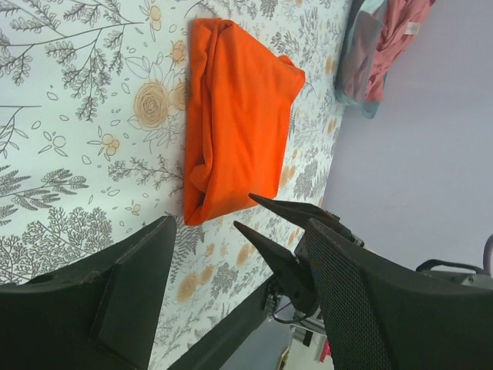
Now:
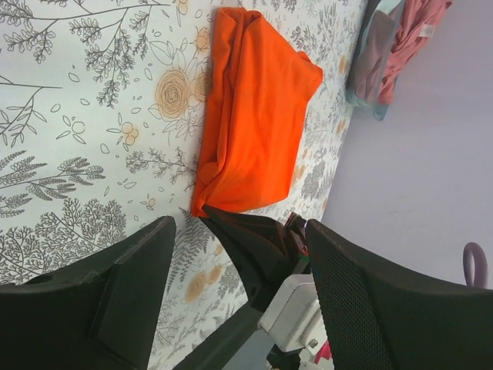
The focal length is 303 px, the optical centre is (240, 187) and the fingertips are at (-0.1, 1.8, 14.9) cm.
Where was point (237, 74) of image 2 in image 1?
[213, 81]
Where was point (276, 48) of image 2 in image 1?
[253, 54]
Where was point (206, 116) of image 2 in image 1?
[187, 124]
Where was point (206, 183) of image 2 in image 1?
[197, 185]
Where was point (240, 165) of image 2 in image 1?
[227, 167]
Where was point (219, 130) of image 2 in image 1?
[202, 135]
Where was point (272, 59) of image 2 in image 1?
[250, 65]
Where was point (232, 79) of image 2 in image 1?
[209, 86]
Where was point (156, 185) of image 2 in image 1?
[140, 191]
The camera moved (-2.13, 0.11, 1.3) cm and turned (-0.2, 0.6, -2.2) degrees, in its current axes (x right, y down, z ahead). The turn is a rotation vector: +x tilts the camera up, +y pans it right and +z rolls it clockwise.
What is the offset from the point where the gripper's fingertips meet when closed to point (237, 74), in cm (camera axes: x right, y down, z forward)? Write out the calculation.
In image 1: (213, 81)
Lens distortion: small
Without the rotation = (213, 81) rotated by (0.2, -0.6, 2.2) degrees = (214, 79)
Shift in x = 214 - 237 = -23 px
Pixels from centre = 214 - 240 = -26 px
Depth = (focal length * move right - pixels from centre * move ahead) / shift = (303 * (-2.13) - (-26) * 1.3) / (-23) = (-645.39 - (-33.8)) / (-23) = -611.59 / (-23) = 26.6 cm
Right of the camera = (x - centre x) * depth / focal length = (237 - 240) * 26.6 / 303 = -0.3 cm
Down from the camera = (y - centre y) * depth / focal length = (74 - 187) * 26.6 / 303 = -9.9 cm
Offset = (right, down, depth) - fingertips = (-0.3, -9.9, 26.6) - (-0.1, 1.8, 14.9) = (-0.2, -11.7, 11.7) cm
Would closing now pinch that exact spot? no
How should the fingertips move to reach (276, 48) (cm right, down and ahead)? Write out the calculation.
In image 1: (253, 54)
Lens distortion: small
Without the rotation = (253, 54) rotated by (0.2, -0.6, 2.2) degrees = (255, 53)
Shift in x = 255 - 276 = -21 px
Pixels from centre = 255 - 240 = 15 px
Depth = (focal length * move right - pixels from centre * move ahead) / shift = (303 * (-2.13) - 15 * 1.3) / (-21) = (-645.39 - 19.5) / (-21) = -664.89 / (-21) = 31.7 cm
Right of the camera = (x - centre x) * depth / focal length = (276 - 240) * 31.7 / 303 = 3.8 cm
Down from the camera = (y - centre y) * depth / focal length = (48 - 187) * 31.7 / 303 = -14.5 cm
Offset = (right, down, depth) - fingertips = (3.8, -14.5, 31.7) - (-0.1, 1.8, 14.9) = (3.9, -16.3, 16.8) cm
Would closing now pinch that exact spot? no
